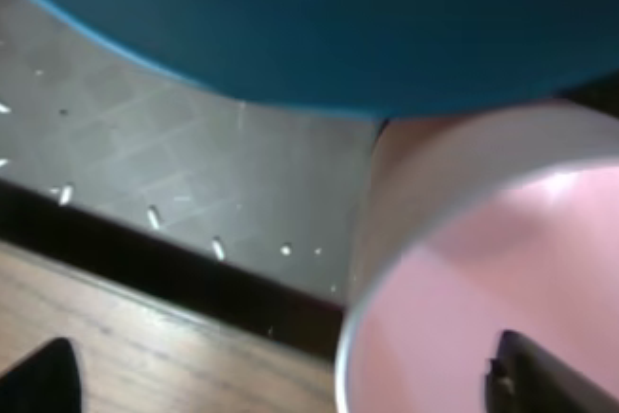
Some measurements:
Need to align with the small light-blue bowl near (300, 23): what's my horizontal and vertical correction? A rough figure will do. Answer in a sentence.
1 cm to the right and 4 cm up should do it.
Estimate how much forward motion is left before the fingertips come level with the small light-blue bowl. A rough figure will do. Answer in a sentence.
It's 7 cm.
How far are you from the pink cup? Measure from the fingertips. A rough figure will do. Answer in a sentence.
I'd put it at 11 cm.
